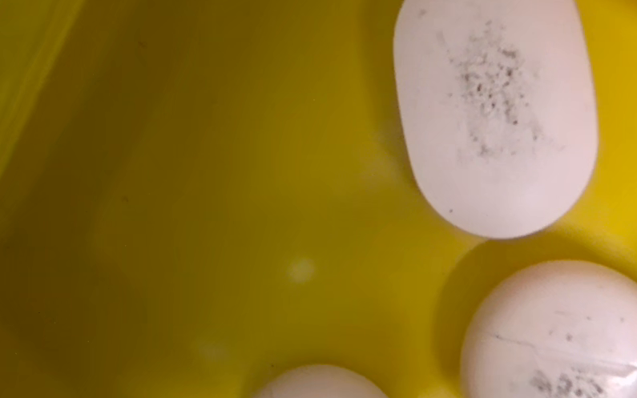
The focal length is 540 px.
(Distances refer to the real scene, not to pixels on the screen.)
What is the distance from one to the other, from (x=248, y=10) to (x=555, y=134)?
0.294 feet

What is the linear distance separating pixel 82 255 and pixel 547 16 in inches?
5.60

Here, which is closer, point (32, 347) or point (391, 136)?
point (391, 136)

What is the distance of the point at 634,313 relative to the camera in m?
0.11

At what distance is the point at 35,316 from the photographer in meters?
0.17

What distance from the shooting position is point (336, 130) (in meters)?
0.15

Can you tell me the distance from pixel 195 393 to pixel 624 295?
0.12 metres

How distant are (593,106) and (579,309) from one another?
41 mm

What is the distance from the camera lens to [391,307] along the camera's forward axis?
14.4 centimetres

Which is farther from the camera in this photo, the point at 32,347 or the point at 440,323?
the point at 32,347

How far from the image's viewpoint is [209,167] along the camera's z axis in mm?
158

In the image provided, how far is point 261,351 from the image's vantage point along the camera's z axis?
0.505ft

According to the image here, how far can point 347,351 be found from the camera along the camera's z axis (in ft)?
0.48

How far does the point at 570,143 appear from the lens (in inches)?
4.27

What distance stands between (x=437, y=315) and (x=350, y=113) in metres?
0.06

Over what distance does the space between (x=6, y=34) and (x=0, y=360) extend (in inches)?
4.72

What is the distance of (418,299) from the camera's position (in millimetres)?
143

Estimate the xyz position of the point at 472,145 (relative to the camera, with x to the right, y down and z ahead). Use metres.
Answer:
(0.033, -0.010, 0.112)

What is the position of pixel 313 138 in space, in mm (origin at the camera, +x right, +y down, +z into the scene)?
(-1, -15, 149)

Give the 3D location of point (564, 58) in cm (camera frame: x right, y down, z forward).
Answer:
(5.1, -2.7, 10.9)
